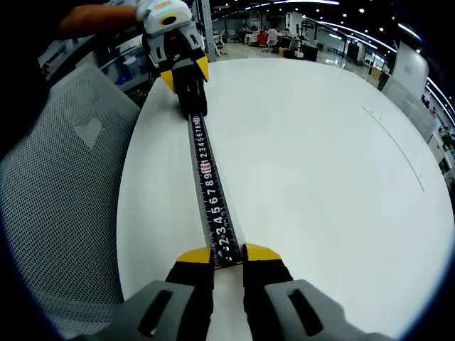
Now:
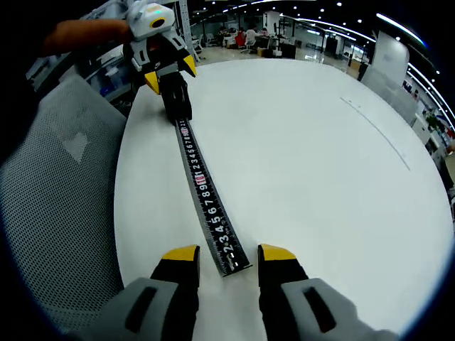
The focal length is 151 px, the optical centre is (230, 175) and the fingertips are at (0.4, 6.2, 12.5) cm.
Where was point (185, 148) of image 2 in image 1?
[195, 140]
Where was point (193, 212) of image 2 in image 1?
[195, 202]
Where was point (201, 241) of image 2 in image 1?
[199, 233]
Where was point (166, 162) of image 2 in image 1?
[176, 158]
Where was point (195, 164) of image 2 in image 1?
[203, 152]
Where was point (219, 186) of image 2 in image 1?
[224, 177]
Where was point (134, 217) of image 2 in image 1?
[137, 211]
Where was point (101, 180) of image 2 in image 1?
[110, 167]
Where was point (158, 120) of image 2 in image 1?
[172, 114]
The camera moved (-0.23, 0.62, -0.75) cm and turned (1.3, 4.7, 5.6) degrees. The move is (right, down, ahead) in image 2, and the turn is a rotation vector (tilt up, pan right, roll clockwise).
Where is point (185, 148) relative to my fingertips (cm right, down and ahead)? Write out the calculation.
In image 1: (195, 140)
Lens distortion: small
Corrected for the turn = (195, 140) rotated by (-1.3, -4.7, -5.6) degrees = (179, 147)
Parallax in x = 179 - 185 = -6 px, too small to triangulate
Estimated depth ≈ 19.8 cm
Right of the camera ≈ -6.1 cm
Down from the camera ≈ -3.8 cm
From the fingertips = (right, down, depth) - fingertips = (-6.1, -3.8, 19.8) - (0.4, 6.2, 12.5) = (-6.5, -10.0, 7.3) cm
Between the fingers? no
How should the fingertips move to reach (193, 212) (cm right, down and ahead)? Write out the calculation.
In image 1: (195, 202)
Lens distortion: small
Corrected for the turn = (195, 202) rotated by (-1.3, -4.7, -5.6) degrees = (185, 210)
Parallax in x = 185 - 193 = -8 px, too small to triangulate
Estimated depth ≈ 15.6 cm
Right of the camera = (x - centre x) * depth / focal length = (193 - 230) * 15.6 / 151 = -3.8 cm
Down from the camera = (y - centre y) * depth / focal length = (212 - 175) * 15.6 / 151 = 3.8 cm
From the fingertips = (right, down, depth) - fingertips = (-3.8, 3.8, 15.6) - (0.4, 6.2, 12.5) = (-4.2, -2.4, 3.1) cm
Between the fingers? no
